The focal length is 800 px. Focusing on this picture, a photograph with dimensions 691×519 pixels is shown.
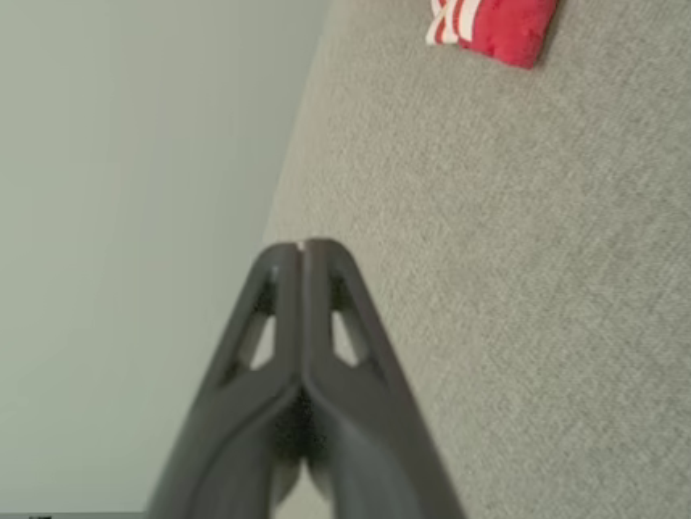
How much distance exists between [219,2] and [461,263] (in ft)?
1.920

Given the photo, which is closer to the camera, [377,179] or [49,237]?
[377,179]

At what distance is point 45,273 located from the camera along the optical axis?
89.7cm

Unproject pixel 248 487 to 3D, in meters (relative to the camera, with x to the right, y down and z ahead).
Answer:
(-0.009, 0.020, 0.072)

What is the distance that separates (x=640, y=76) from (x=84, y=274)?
2.650 ft

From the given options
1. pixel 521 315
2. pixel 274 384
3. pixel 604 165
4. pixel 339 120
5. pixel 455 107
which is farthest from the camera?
pixel 339 120

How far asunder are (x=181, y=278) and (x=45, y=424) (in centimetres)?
29.9

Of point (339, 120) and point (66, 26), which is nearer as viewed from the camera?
point (339, 120)

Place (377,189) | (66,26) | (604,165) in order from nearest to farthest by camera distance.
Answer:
(604,165), (377,189), (66,26)

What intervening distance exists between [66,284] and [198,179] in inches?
7.83

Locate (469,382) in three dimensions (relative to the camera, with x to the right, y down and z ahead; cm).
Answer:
(3.9, 3.9, 26.4)

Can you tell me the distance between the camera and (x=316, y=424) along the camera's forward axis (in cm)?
8.2

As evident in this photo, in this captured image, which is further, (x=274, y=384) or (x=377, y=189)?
(x=377, y=189)

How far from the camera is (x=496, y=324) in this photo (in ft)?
0.825

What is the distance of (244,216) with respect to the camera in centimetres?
95.8

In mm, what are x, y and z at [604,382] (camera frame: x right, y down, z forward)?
(64, 30, 210)

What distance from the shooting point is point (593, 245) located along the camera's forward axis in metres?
0.214

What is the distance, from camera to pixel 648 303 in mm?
198

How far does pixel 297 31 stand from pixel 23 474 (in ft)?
2.418

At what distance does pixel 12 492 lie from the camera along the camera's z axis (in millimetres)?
1160

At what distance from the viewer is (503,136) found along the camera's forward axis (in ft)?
0.827

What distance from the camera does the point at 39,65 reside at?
28.93 inches

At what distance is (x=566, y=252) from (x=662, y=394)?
0.150 feet
